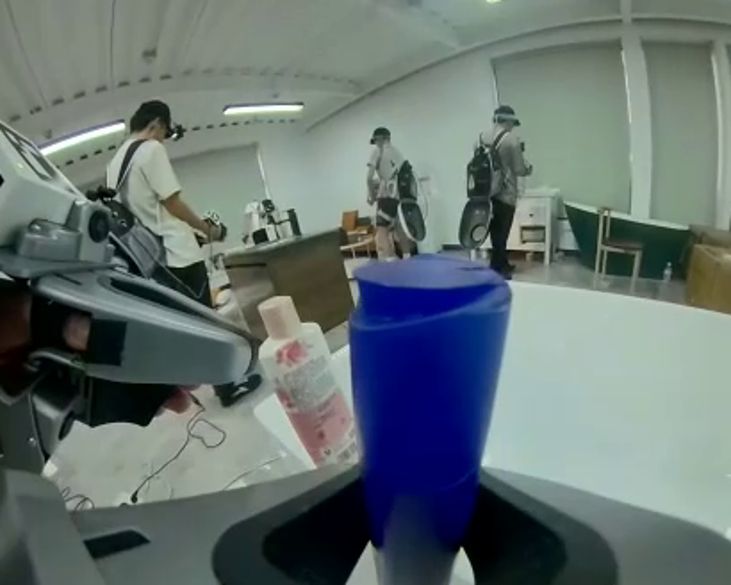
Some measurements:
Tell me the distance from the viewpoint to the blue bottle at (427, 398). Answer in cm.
Maybe 6 cm.

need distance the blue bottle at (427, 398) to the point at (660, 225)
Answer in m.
Roughly 2.99 m.

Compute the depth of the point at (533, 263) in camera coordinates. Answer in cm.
Close to 270 cm.

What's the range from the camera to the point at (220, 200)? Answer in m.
Roughly 5.14 m.

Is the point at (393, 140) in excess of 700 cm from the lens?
no

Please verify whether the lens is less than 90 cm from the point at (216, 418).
no

